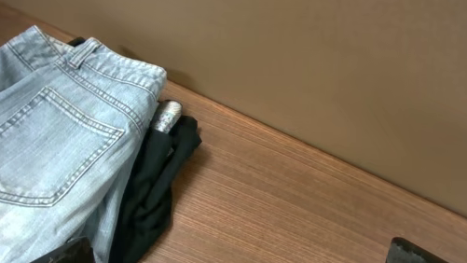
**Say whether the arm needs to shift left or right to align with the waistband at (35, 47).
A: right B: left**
B

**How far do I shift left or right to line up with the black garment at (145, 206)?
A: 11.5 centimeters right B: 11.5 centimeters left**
B

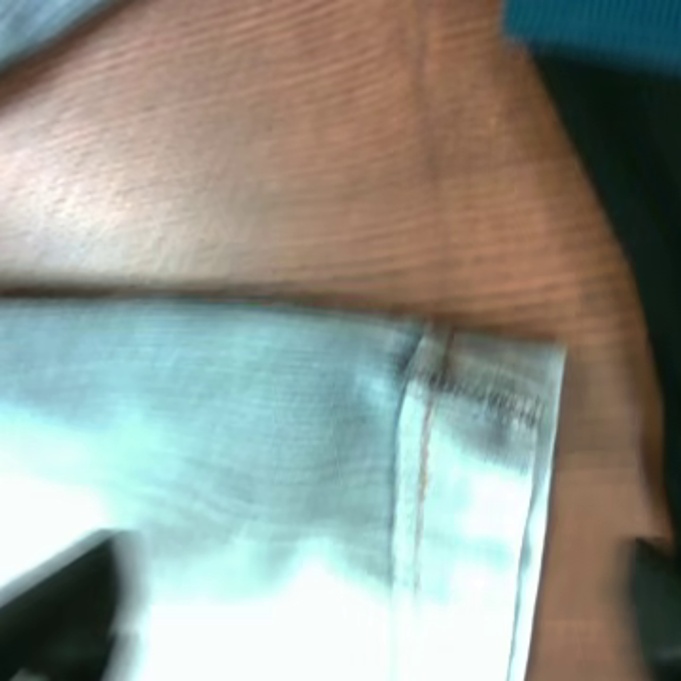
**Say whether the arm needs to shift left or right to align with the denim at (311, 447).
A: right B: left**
B

